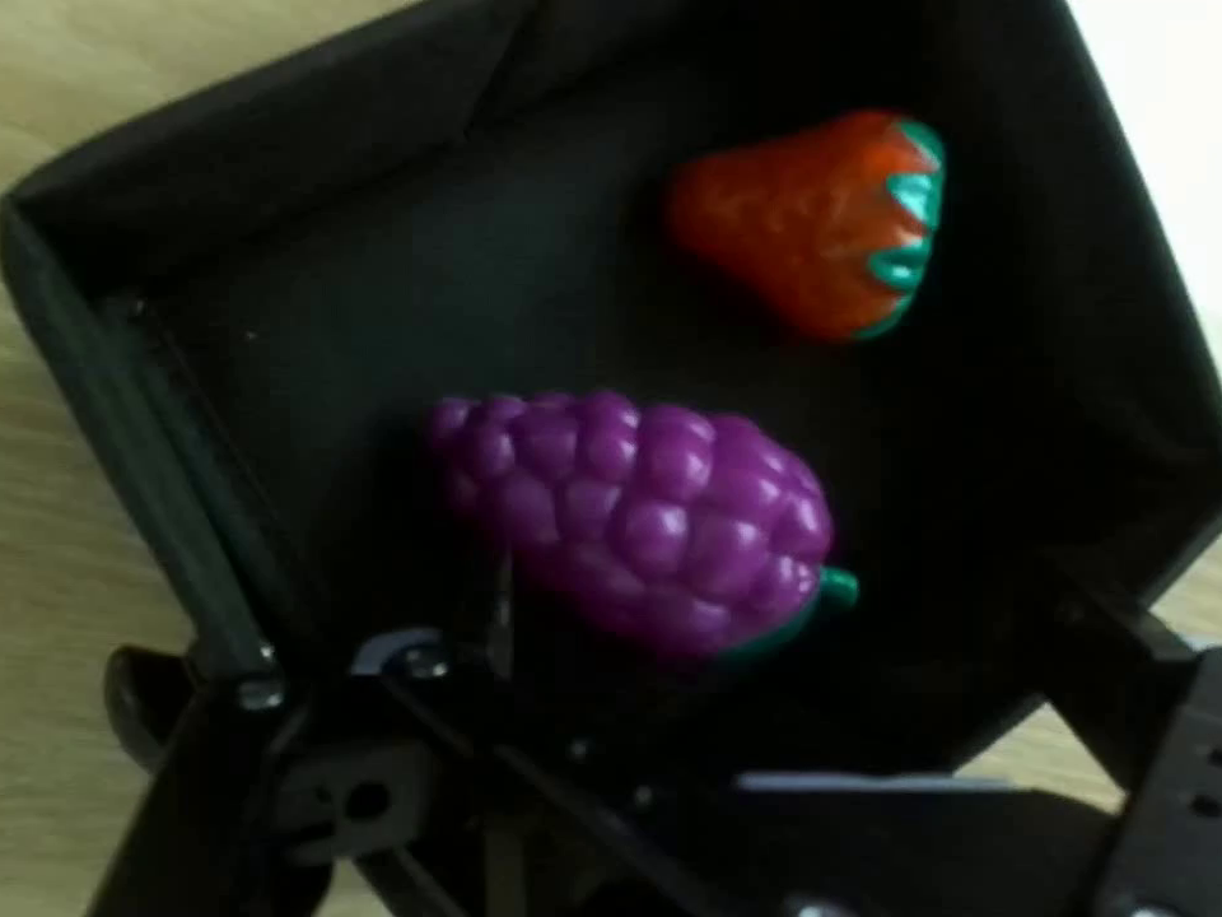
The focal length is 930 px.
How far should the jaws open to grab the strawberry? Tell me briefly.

Best guess: 4.6 centimeters.

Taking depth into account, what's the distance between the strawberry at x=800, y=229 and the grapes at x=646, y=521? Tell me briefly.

approx 7.1 centimeters

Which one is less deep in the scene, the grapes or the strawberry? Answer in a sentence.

That would be the grapes.

